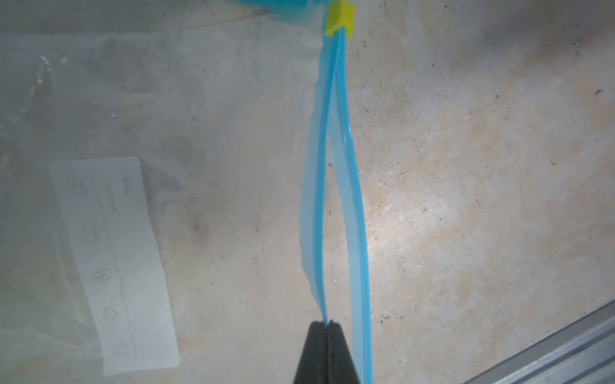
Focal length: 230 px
Relative to the camera, point (415, 141) sits at a depth of 5.8 inches.
Relative to the camera, the flat zipper bag at pixel (131, 100) sits at a depth of 5.4 inches.
Relative to the camera, point (273, 12) sits at a depth of 5.2 inches.
Relative to the camera, point (136, 258) sits at a depth of 6.0 inches.
Relative to the camera, point (449, 379) sits at a depth of 7.3 inches.
